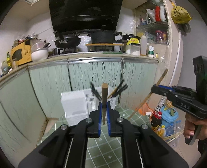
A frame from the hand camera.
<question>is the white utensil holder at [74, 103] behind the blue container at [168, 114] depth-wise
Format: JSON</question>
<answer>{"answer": false}</answer>
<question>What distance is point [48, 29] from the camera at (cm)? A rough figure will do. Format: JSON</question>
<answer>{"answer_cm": 79}</answer>
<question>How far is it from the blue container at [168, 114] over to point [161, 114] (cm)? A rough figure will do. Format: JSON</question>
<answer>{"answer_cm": 20}</answer>
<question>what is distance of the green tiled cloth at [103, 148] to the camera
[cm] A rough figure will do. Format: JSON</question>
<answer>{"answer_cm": 27}</answer>
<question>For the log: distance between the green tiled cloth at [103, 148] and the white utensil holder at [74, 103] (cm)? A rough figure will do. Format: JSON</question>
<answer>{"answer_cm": 24}</answer>
